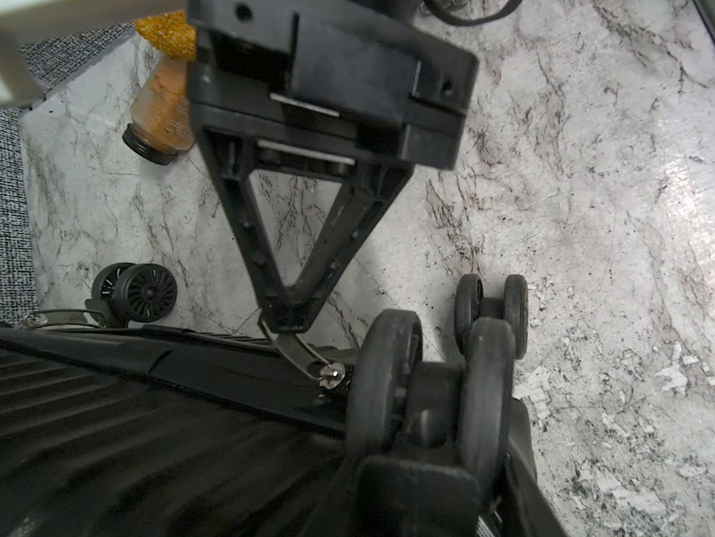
distant one of the surface at [480, 199], the corner wheel at pixel [486, 387] = surface at [480, 199]
depth at the surface at [211, 18] (cm) = 8.8
the surface at [102, 393] distance from lens (cm) = 19.1
d(the surface at [211, 18], the corner wheel at pixel [486, 387]) (cm) = 10.0
the surface at [532, 412] range from camera (cm) = 23.3
the surface at [0, 215] to the surface at [532, 412] dist (cm) = 60.5
